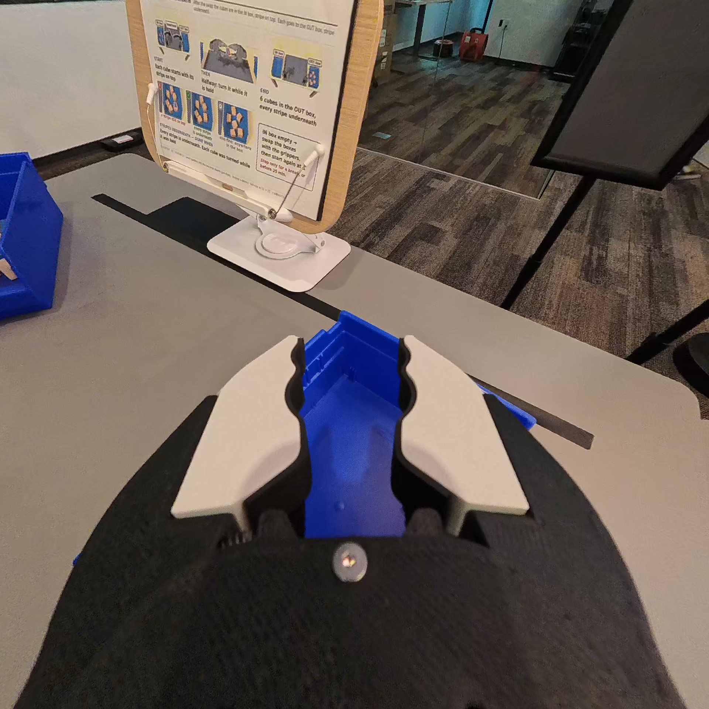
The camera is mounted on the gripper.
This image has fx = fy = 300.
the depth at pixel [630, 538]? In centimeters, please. roughly 30.2 cm
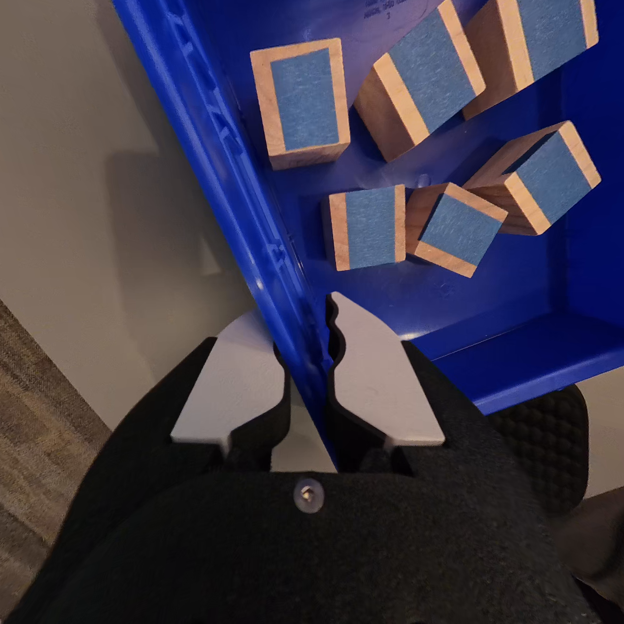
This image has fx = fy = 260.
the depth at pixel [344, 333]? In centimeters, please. roughly 9.8 cm
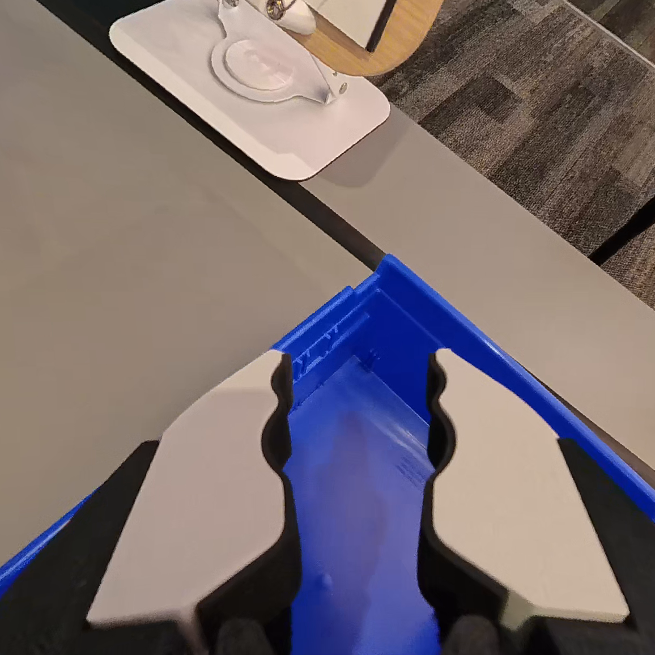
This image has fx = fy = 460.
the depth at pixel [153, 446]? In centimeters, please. roughly 9.5 cm
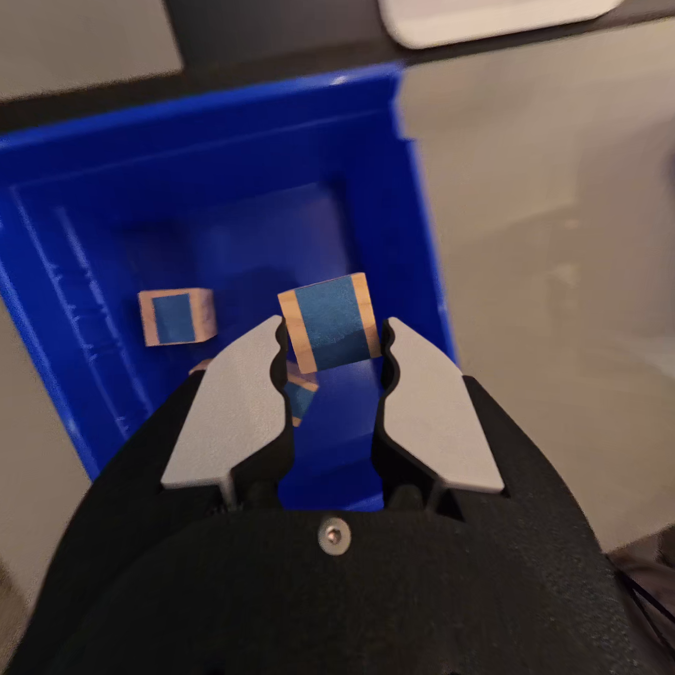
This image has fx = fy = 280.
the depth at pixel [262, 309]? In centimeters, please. roughly 24.8 cm
